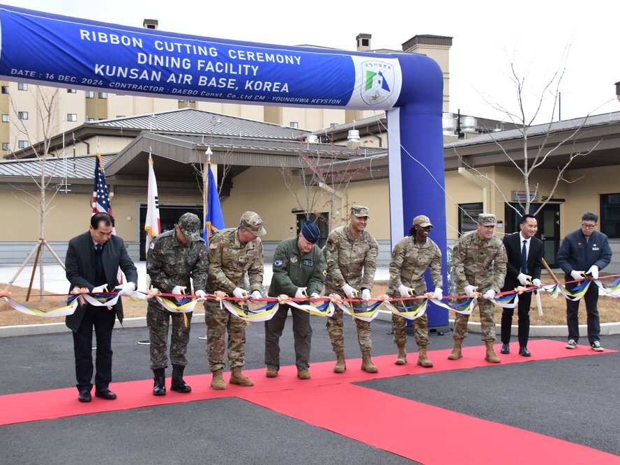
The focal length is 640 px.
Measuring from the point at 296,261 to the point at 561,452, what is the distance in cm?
364

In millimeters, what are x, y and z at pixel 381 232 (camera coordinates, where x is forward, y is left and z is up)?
(23726, -2670, 0)

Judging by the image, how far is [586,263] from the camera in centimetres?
931

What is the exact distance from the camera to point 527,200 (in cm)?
1259

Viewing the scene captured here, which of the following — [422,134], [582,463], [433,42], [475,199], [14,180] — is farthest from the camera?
[433,42]

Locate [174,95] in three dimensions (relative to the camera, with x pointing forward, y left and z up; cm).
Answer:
(888, 188, 190)

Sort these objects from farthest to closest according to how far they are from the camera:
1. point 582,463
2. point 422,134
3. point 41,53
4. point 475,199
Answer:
point 475,199 > point 422,134 > point 41,53 > point 582,463

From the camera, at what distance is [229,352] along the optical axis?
7.04 m

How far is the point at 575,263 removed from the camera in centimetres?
941

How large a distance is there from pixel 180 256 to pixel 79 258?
100 centimetres

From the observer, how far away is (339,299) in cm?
738

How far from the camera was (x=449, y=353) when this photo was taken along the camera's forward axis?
351 inches

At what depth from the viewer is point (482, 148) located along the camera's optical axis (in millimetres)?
18953

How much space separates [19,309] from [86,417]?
1487 millimetres

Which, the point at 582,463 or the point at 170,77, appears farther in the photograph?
the point at 170,77

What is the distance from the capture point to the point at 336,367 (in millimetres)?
7732

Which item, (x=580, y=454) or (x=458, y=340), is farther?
(x=458, y=340)

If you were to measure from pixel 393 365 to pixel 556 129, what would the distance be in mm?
11721

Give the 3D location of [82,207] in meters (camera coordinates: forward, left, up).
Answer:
(29.60, 10.50, 1.16)

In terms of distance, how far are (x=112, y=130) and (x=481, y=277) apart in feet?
101

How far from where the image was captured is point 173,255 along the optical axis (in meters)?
6.67

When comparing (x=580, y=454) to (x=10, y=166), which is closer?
(x=580, y=454)

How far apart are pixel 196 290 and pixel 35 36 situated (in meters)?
3.86
